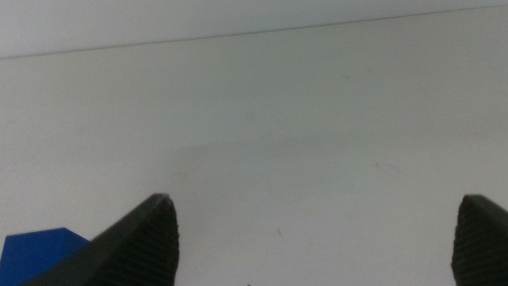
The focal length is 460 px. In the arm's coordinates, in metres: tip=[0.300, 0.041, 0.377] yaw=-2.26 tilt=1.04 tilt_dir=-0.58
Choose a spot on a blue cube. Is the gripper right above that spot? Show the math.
Blue cube: at (35, 249)
Spot straight below the gripper: below the image
Offset right in the image ~ -0.249 m
Offset up in the image ~ 0.089 m
Image right, in the arm's axes = (cos(yaw), sin(yaw)) = (cos(-2.26), sin(-2.26)) = (-0.636, -0.772)
Image up, in the arm's axes = (-sin(yaw), cos(yaw)) = (0.772, -0.636)
Move = offset right * image right + offset up * image up = -0.249 * (-0.636, -0.772) + 0.089 * (0.772, -0.636) = (0.227, 0.136) m
New position = tip + move = (0.300, 0.041) + (0.227, 0.136) = (0.527, 0.177) m
Length of the move = sqrt(0.227**2 + 0.136**2) = 0.265 m
Lined up (within 0.02 m)? 0.265 >= 0.02, so no
